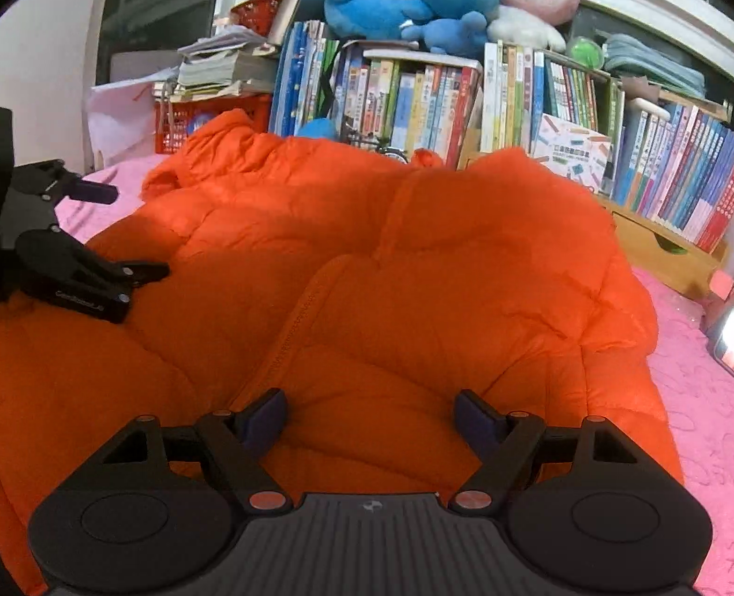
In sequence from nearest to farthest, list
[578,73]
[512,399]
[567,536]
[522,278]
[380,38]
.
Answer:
[567,536]
[512,399]
[522,278]
[578,73]
[380,38]

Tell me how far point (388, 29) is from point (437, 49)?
0.09 meters

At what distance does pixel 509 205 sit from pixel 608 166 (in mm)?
357

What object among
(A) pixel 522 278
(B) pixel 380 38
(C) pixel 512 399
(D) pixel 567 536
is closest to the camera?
(D) pixel 567 536

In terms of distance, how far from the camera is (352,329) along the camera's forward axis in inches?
7.06

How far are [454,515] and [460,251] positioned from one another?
18.6 centimetres

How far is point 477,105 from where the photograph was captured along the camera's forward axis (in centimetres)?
48.9

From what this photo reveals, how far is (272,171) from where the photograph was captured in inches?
12.75

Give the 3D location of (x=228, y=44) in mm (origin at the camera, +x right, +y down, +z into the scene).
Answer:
(-264, -485, 497)

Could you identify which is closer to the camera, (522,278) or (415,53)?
(522,278)

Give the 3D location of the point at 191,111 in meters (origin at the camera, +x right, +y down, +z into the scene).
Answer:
(-0.390, -0.416, 0.624)

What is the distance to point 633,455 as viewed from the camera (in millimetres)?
60

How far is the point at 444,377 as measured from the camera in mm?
162

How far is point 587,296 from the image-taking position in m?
0.19

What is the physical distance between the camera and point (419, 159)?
0.45 meters

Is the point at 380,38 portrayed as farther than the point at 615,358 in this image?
Yes

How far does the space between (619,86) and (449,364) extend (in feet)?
1.85

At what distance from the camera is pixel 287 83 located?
540 mm

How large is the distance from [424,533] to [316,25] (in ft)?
2.21

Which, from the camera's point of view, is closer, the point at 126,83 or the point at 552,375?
the point at 552,375

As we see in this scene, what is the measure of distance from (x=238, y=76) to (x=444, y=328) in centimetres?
59.9

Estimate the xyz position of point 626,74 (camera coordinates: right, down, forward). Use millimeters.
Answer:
(427, -381, 368)

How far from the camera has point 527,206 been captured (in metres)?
0.23
